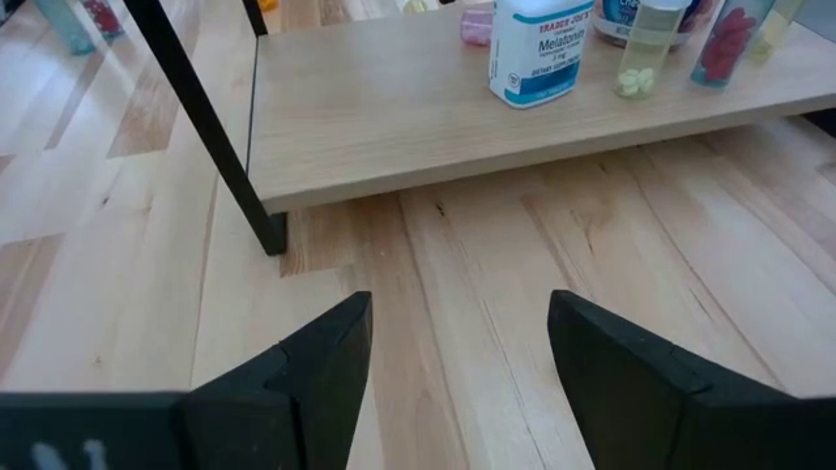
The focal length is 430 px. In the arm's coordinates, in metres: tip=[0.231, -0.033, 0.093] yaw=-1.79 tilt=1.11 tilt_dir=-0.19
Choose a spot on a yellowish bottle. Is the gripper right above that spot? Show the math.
Yellowish bottle: at (773, 30)
Where the gripper would land: (468, 442)
Error right in the picture ≈ 0.214 m
Error up in the picture ≈ 0.229 m
Picture right, in the arm's axes = (cos(yaw), sin(yaw)) = (cos(-1.79), sin(-1.79)) = (-0.217, -0.976)
Picture up, in the arm's axes = (-sin(yaw), cos(yaw)) = (0.976, -0.217)
Move = error right × picture right + error up × picture up = 0.214 × (-0.217, -0.976) + 0.229 × (0.976, -0.217) = (0.177, -0.259) m
Target = tip + move = (0.231, -0.033) + (0.177, -0.259) = (0.408, -0.292) m
Distance to move = √(0.177² + (-0.259)²) = 0.314 m
Lined up (within 0.02 m)? 0.314 ≥ 0.02, so no
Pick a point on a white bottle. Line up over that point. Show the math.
White bottle: at (538, 34)
Where the gripper would land: (468, 442)
Error right in the picture ≈ 0.048 m
Error up in the picture ≈ 0.174 m
Picture right, in the arm's axes = (cos(yaw), sin(yaw)) = (cos(-1.79), sin(-1.79)) = (-0.217, -0.976)
Picture up, in the arm's axes = (-sin(yaw), cos(yaw)) = (0.976, -0.217)
Move = error right × picture right + error up × picture up = 0.048 × (-0.217, -0.976) + 0.174 × (0.976, -0.217) = (0.159, -0.085) m
Target = tip + move = (0.231, -0.033) + (0.159, -0.085) = (0.390, -0.118) m
Distance to move = √(0.159² + (-0.085)²) = 0.180 m
Lined up before moving (within 0.02 m)? 0.180 ≥ 0.02, so no
